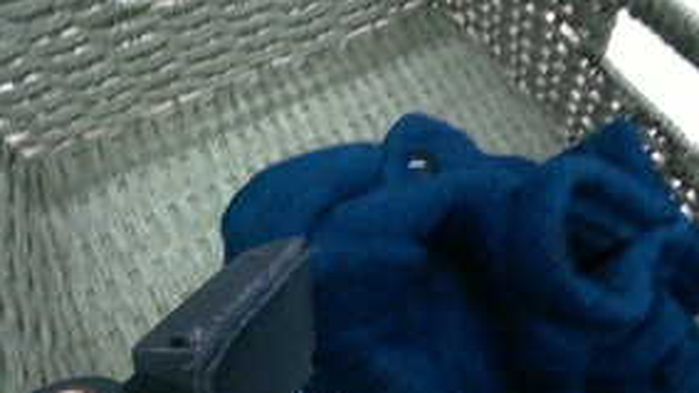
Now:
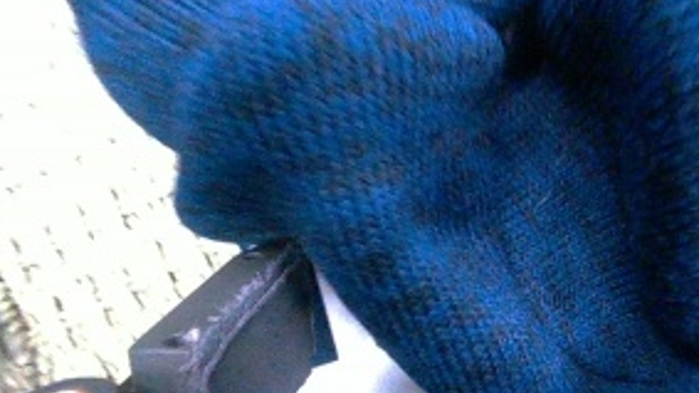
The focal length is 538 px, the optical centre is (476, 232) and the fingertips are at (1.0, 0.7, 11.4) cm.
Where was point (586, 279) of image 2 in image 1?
[485, 376]
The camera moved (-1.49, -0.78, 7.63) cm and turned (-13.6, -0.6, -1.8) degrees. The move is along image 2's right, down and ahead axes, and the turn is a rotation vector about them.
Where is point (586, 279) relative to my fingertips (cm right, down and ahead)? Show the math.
Same point in image 1: (485, 376)
Lens distortion: small
With the camera's turn undone = (485, 376) rotated by (13.6, 0.6, 1.8) degrees = (488, 245)
Parallax in x = 488 - 586 = -98 px
Pixels from centre = 488 - 476 = 12 px
Depth = (focal length * move right - pixels from centre * move ahead) / parallax = (538 * (-1.49) - 12 * 7.63) / (-98) = (-801.62 - 91.56) / (-98) = -893.18 / (-98) = 9.1 cm
Right of the camera = (x - centre x) * depth / focal length = (586 - 476) * 9.1 / 538 = 1.9 cm
Down from the camera = (y - centre y) * depth / focal length = (279 - 232) * 9.1 / 538 = 0.8 cm
From the fingertips = (right, down, depth) - fingertips = (1.9, 0.8, 9.1) - (1.0, 0.7, 11.4) = (0.9, 0.1, -2.3) cm
Would the fingertips close on that exact spot? yes
